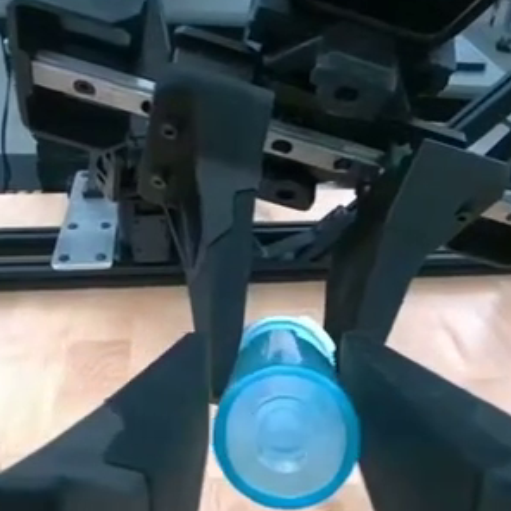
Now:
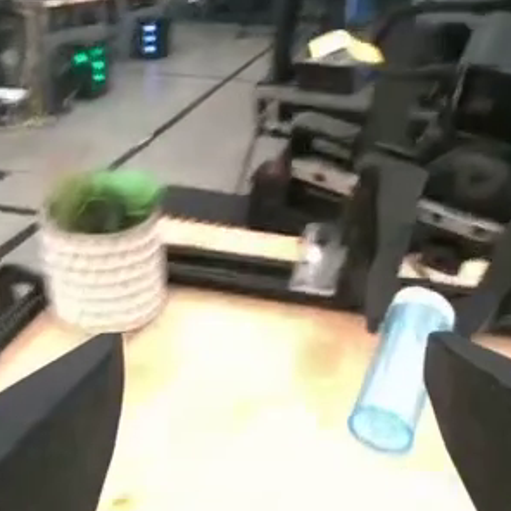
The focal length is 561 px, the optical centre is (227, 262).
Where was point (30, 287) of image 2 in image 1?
out of view
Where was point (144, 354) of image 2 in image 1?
out of view
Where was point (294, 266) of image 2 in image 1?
[58, 235]
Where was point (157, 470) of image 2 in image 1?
out of view
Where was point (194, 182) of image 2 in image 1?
out of view
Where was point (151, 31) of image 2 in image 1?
out of view
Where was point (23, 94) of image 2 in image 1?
out of view
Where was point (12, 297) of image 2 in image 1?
out of view
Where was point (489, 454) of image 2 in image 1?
on the gripper
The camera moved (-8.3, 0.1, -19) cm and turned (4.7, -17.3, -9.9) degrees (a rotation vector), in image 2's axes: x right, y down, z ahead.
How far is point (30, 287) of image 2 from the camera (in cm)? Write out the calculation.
Match in image 1: out of view, so can't triangulate
Depth ≈ 66.2 cm
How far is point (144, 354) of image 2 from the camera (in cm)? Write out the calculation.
Match in image 1: out of view, so can't triangulate
Depth ≈ 58.8 cm
